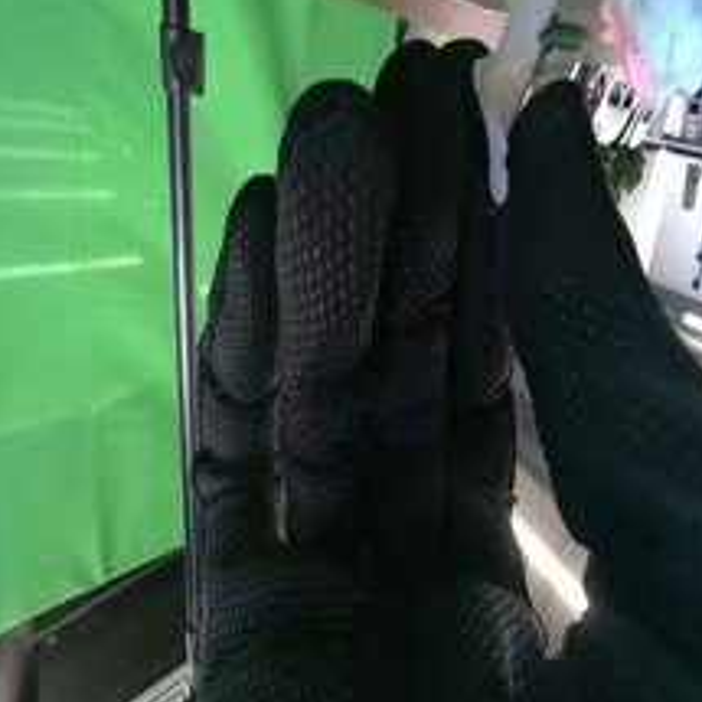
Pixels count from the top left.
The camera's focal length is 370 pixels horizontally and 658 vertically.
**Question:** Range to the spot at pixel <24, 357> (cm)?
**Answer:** 89.7

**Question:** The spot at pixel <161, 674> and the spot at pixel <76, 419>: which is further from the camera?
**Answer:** spot at pixel <161, 674>

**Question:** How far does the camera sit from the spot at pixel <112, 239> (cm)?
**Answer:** 98.1

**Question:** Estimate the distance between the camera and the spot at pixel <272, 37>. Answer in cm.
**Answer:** 117.8

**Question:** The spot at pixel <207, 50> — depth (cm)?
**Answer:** 107.1

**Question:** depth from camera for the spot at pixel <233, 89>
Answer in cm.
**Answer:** 113.9

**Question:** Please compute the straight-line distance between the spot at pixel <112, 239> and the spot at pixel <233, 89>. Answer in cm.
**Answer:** 42.6

